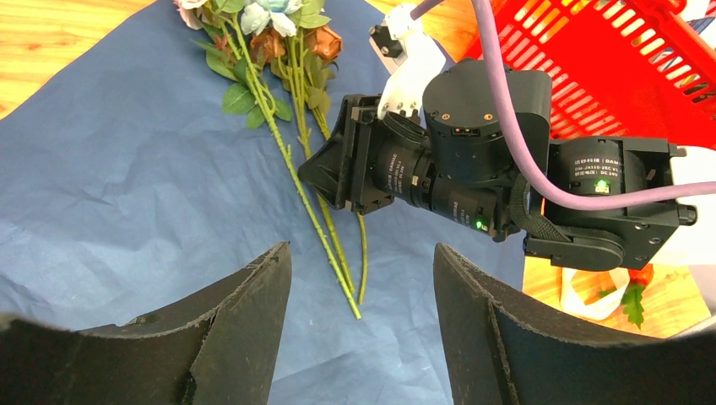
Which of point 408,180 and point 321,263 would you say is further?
point 321,263

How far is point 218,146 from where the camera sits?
0.357 m

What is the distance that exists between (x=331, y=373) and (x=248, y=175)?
0.202 metres

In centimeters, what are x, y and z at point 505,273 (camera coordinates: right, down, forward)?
(17.9, 8.6, 46.1)

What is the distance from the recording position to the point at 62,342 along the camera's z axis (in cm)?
4.0

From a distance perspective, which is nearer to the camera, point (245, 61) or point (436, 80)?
point (436, 80)

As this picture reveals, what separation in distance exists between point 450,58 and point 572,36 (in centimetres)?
17.6

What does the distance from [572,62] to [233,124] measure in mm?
434

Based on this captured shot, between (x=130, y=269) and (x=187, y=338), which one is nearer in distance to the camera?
(x=187, y=338)

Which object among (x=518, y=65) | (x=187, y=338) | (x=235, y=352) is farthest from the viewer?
(x=518, y=65)

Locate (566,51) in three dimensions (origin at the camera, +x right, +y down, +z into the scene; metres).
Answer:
(0.262, -0.201, 0.467)

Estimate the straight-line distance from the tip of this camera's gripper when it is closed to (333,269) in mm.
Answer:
224

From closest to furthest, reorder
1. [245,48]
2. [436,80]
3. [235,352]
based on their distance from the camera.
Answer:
[235,352] → [436,80] → [245,48]

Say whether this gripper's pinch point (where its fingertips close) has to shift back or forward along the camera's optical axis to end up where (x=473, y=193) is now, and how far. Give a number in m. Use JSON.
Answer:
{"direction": "forward", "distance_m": 0.093}

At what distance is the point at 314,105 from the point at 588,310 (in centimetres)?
44.8

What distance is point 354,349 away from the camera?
34.7cm

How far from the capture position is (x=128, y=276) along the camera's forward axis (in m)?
0.280

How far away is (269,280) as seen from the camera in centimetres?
11.1

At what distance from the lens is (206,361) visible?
68 mm

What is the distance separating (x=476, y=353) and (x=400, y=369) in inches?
11.58

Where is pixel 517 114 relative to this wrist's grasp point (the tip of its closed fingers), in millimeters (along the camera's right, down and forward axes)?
(76, -63, 29)

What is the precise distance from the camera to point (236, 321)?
0.276 ft

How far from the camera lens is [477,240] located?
1.514 feet

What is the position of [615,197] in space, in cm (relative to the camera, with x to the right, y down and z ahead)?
(13.7, -0.5, 19.6)

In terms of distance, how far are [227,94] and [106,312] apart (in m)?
0.230

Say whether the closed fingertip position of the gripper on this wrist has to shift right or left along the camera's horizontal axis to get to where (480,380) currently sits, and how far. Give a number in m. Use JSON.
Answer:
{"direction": "right", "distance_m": 0.030}

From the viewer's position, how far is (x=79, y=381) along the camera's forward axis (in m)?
0.042
